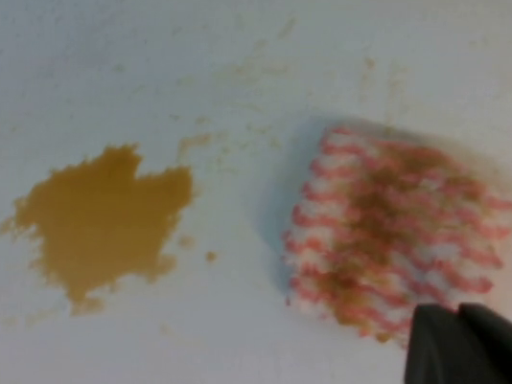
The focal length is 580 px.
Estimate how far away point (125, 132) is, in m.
0.422
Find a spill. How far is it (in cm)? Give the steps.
Position in the image: (101, 221)
Endpoints: (42, 275), (179, 167)
Size in pixels = √((179 − 42)² + (275 − 167)²) = 174 px
True size ≈ 12.3 cm
Depth = focal length × true size / size in pixels = 580 × 12.3 / 174 = 41.0 cm
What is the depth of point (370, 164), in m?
0.340
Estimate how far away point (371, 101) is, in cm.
36.9
